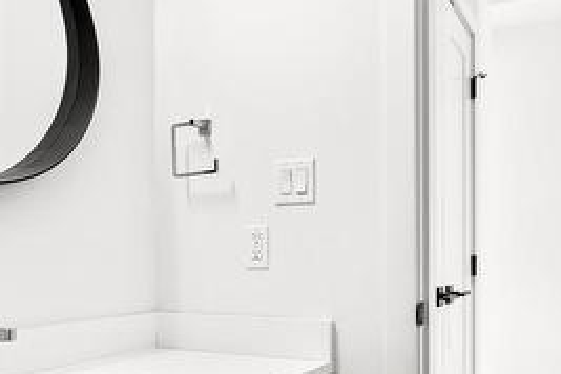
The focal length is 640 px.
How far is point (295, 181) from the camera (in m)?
1.66
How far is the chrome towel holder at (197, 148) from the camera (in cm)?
179.1
